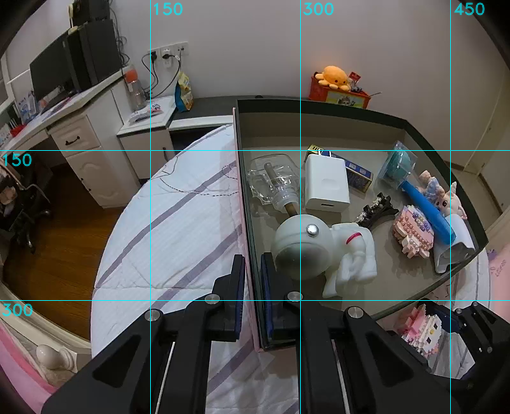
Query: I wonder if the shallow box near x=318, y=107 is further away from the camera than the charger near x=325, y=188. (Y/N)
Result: Y
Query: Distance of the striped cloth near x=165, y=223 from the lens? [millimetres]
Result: approx. 167mm
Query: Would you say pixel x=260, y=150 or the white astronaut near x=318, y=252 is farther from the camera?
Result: pixel x=260, y=150
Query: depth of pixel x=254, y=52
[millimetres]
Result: approx. 837mm
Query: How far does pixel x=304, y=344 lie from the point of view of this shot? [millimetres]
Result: approx. 52mm
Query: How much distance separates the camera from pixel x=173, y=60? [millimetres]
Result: approx. 810mm
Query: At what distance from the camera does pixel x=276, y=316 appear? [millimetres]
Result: approx. 69mm
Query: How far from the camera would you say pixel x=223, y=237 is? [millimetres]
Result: approx. 161mm
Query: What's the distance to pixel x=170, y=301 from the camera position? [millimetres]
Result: approx. 126mm
